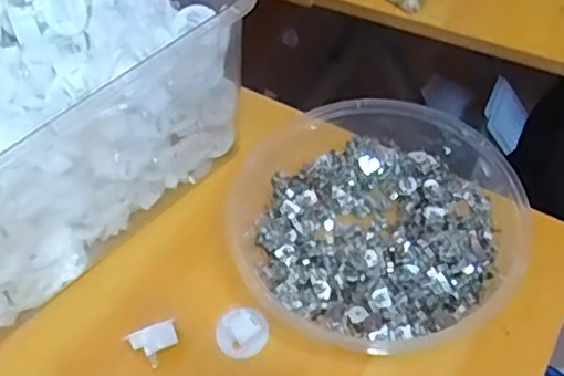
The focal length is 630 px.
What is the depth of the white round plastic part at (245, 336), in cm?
39.5
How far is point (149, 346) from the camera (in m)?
0.379
